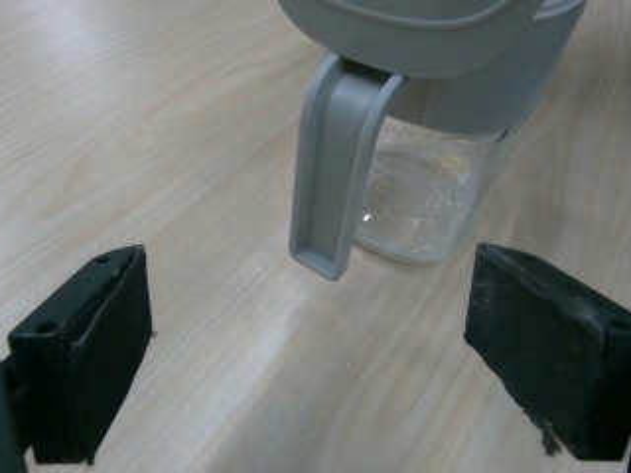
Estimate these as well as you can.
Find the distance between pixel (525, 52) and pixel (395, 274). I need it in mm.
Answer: 95 millimeters.
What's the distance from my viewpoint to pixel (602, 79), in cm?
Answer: 31.5 centimeters.
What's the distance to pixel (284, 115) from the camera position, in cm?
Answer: 26.3 centimeters.
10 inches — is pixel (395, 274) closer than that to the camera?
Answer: Yes.
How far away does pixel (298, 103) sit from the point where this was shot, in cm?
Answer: 27.3 centimeters.
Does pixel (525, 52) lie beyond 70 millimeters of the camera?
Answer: Yes.
